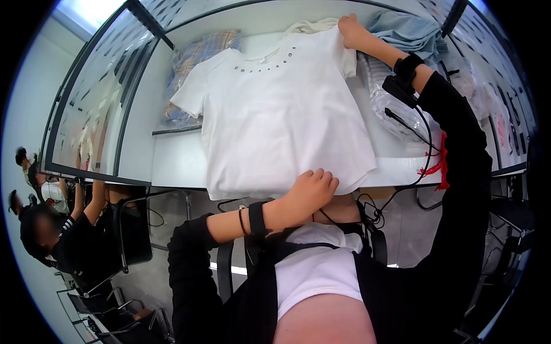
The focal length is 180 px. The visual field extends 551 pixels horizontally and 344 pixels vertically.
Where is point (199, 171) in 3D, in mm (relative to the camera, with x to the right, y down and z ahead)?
(-186, 2, 433)

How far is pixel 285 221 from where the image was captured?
0.273m

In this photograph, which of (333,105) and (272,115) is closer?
(333,105)

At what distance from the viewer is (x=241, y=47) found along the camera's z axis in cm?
43.2

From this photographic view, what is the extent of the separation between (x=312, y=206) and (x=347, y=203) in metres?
0.299

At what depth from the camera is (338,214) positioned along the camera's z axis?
50.4cm

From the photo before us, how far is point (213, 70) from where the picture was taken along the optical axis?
0.406 meters

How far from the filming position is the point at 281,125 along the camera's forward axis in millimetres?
386

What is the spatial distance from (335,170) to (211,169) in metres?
0.275

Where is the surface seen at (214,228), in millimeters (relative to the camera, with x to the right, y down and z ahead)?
(-96, 97, 274)

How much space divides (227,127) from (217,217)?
208 mm

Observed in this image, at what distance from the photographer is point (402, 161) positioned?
325mm

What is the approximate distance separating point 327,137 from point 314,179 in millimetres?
117

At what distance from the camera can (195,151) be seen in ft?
1.408

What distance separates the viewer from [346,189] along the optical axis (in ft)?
1.154

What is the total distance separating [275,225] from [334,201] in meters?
0.304

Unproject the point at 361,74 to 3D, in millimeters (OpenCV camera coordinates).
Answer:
(211, -224, 328)

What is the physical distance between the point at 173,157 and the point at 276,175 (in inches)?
11.58

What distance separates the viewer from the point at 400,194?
35.94 inches
